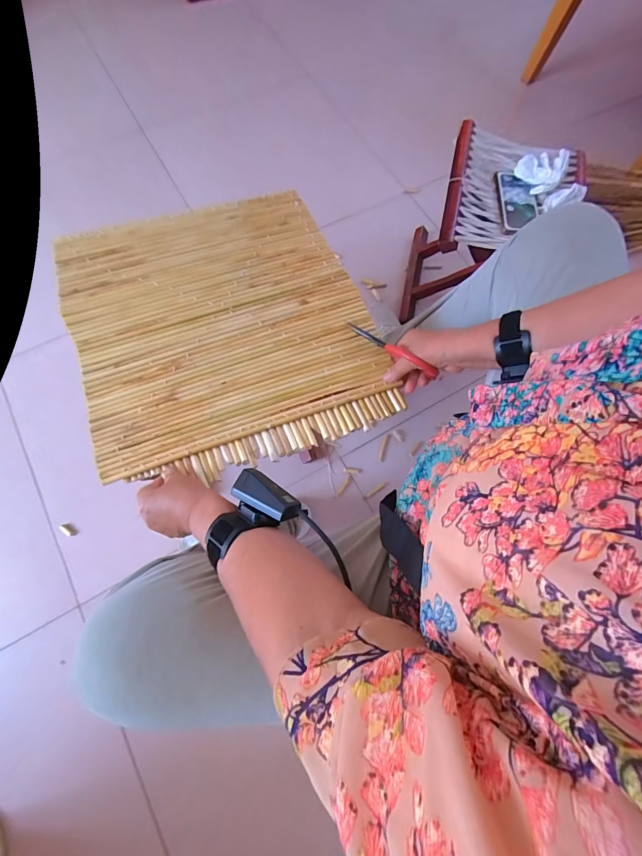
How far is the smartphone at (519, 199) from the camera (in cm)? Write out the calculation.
Edge pixels: (503, 172), (513, 234)
Actual size parallel to the image plane ≈ 12.4 cm
Size in pixels = sqrt((513 - 503)^2 + (234 - 172)^2) = 63 px
Focal length ≈ 350 px
Distance from the camera = focal length * actual size / size in pixels = 350 * 12.4 / 63 = 68.9 cm
